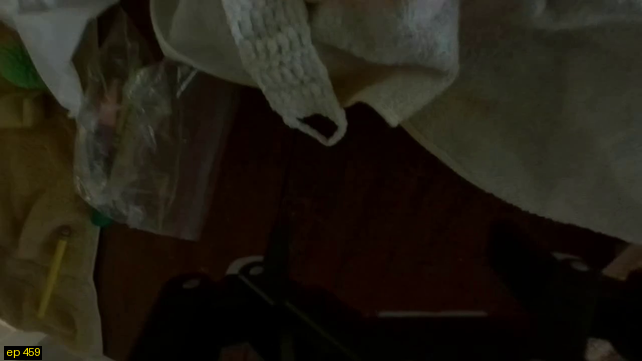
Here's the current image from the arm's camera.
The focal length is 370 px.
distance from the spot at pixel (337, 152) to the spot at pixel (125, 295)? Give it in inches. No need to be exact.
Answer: 13 inches
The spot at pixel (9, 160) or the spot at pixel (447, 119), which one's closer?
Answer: the spot at pixel (447, 119)
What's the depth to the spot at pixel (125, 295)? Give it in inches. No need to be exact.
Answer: 17 inches
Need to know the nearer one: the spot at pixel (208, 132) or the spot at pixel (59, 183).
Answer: the spot at pixel (208, 132)
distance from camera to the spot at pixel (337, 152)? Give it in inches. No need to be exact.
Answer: 10 inches
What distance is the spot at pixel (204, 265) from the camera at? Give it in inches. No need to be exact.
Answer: 14 inches
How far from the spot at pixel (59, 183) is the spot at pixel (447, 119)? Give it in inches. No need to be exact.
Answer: 14 inches
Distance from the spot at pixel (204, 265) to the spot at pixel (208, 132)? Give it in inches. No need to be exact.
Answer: 6 inches
